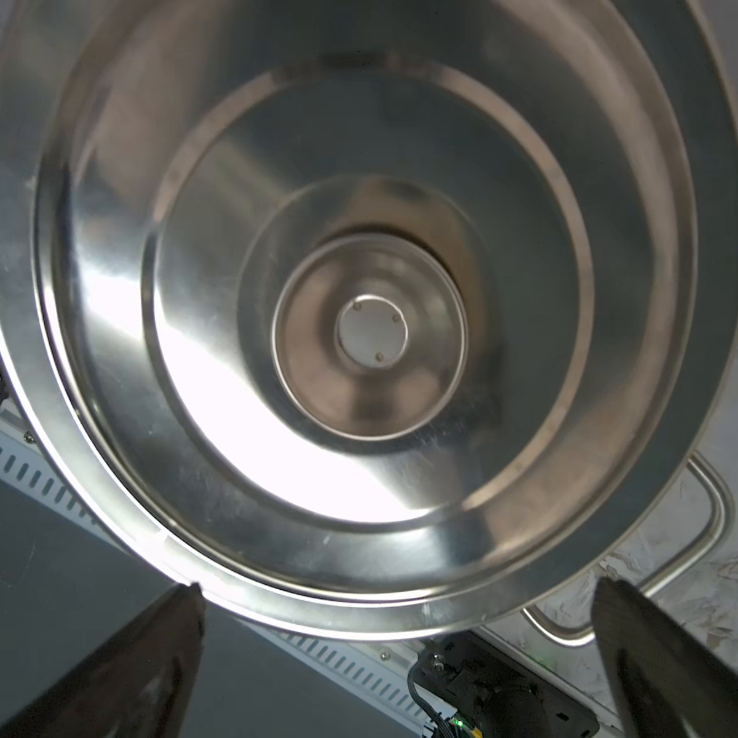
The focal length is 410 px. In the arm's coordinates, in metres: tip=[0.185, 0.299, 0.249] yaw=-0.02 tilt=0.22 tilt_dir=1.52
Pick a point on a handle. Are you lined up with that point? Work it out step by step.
Handle: at (720, 493)
Spot straight below the gripper: (402, 359)
Error right in the picture ≈ 0.125 m
Error up in the picture ≈ -0.012 m
Picture right, in the arm's axes = (cos(yaw), sin(yaw)) = (cos(-0.02), sin(-0.02)) = (1.000, -0.020)
Picture up, in the arm's axes = (-sin(yaw), cos(yaw)) = (0.020, 1.000)
Move = error right × picture right + error up × picture up = 0.125 × (1.000, -0.020) + (-0.012) × (0.020, 1.000) = (0.125, -0.015) m
Goal = tip + move = (0.185, 0.299) + (0.125, -0.015) = (0.310, 0.284) m
Length of the move = √(0.125² + (-0.015)²) = 0.126 m
Lined up (within 0.02 m)? 0.126 ≥ 0.02, so no
